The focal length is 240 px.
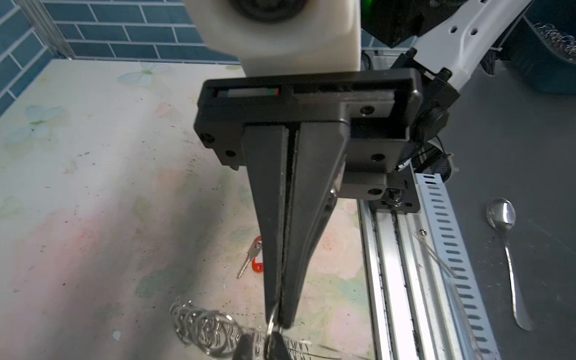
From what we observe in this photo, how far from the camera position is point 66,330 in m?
0.250

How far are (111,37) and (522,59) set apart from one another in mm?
901

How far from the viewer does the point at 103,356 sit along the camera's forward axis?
0.789 ft

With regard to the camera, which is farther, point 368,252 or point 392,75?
point 368,252

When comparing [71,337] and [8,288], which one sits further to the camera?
[8,288]

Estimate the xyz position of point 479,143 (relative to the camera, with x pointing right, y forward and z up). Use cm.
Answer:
(32.9, 47.3, 5.6)

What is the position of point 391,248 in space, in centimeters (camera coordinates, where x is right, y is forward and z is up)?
(14.0, 34.8, -9.0)

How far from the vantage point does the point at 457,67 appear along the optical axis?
0.290 m

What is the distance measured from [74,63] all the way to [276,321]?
2.391 feet

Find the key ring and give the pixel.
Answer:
(206, 326)

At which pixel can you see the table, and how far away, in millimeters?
(70,191), 350 millimeters

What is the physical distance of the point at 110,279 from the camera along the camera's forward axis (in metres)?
0.286

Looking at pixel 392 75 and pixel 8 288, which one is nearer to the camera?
pixel 392 75

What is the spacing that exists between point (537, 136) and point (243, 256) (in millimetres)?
553

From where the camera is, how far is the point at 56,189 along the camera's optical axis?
1.146 ft

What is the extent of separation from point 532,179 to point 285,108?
1.664 feet

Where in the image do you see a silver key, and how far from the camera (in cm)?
(251, 256), 32.0 cm

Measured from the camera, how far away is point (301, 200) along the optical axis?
3.98 inches

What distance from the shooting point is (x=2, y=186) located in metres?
0.344

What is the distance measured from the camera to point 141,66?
0.539 metres
